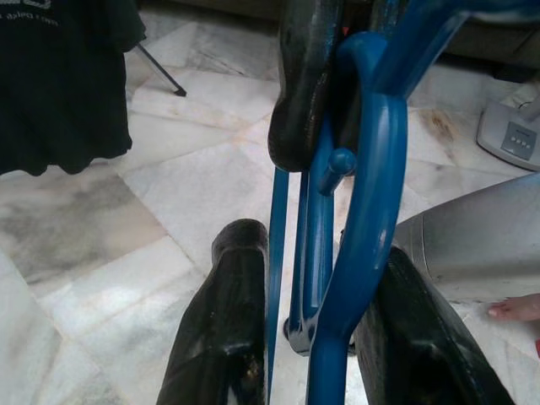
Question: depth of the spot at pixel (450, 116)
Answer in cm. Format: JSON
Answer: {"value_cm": 121.2}

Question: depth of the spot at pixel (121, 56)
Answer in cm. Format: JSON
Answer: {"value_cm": 63.4}

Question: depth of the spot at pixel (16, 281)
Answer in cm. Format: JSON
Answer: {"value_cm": 77.3}

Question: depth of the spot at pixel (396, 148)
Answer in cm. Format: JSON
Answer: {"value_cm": 5.7}

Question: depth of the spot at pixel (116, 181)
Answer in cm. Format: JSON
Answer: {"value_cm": 91.9}

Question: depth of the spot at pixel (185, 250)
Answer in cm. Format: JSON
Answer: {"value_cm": 84.6}

